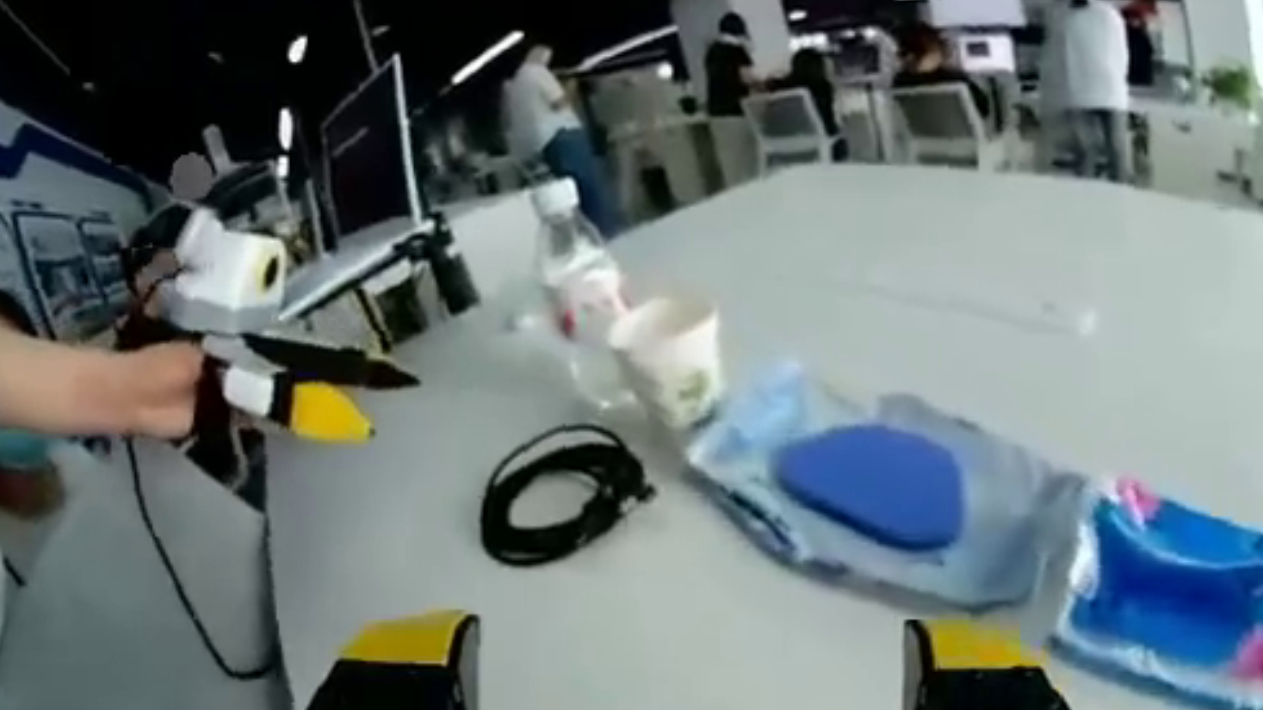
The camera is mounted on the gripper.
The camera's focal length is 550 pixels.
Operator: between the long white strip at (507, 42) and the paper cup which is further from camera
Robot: long white strip
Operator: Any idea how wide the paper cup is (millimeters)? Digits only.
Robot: 60
